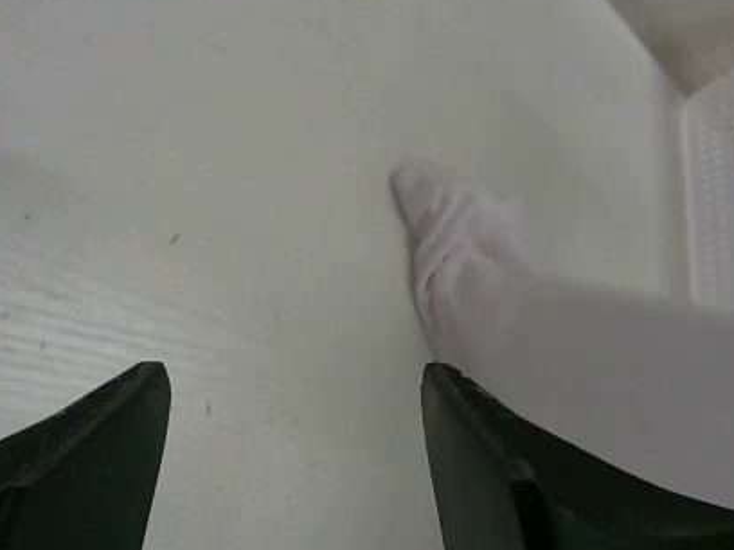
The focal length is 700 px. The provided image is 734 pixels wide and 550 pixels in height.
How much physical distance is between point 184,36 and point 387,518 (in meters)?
0.23

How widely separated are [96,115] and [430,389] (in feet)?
0.55

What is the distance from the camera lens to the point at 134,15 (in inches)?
10.22

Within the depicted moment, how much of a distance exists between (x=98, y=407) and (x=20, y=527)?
37 mm

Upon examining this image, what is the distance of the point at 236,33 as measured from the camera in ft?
0.97

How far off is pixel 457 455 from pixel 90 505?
0.06 metres

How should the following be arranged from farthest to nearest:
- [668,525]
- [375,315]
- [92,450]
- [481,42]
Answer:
[481,42], [375,315], [92,450], [668,525]

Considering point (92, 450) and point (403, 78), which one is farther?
point (403, 78)

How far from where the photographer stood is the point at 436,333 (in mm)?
367

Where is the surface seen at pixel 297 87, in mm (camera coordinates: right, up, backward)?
(-32, 85, -320)

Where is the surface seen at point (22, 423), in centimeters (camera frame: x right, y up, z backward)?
(-10.5, -4.5, -20.4)

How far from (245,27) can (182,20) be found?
3.3 centimetres

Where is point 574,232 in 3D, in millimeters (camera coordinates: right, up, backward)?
(147, 30, -512)

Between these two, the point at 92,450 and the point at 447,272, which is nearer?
the point at 92,450

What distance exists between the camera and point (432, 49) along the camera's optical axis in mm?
409

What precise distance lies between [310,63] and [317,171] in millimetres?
52

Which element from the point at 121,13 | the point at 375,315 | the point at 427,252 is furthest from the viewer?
the point at 427,252

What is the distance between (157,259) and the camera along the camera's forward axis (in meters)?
0.25

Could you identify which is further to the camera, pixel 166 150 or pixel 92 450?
pixel 166 150

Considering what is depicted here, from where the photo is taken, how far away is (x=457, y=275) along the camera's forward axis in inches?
15.26

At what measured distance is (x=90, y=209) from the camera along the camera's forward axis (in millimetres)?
233

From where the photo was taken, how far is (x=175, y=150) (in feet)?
0.86

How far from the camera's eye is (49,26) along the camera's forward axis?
0.23 metres
